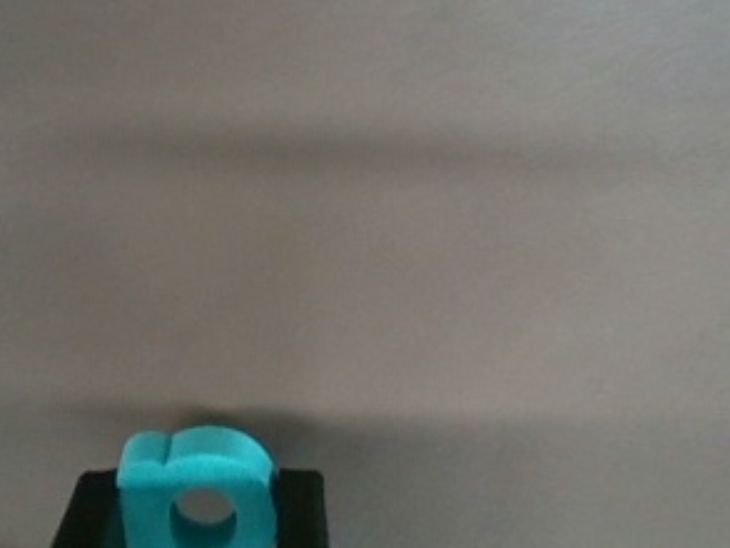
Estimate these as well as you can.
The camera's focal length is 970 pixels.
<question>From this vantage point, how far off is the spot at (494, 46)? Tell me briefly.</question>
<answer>0.144 meters or so.</answer>
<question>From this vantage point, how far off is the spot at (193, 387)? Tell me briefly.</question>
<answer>0.164 meters or so.</answer>
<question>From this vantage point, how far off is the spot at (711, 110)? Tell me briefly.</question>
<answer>0.151 meters or so.</answer>
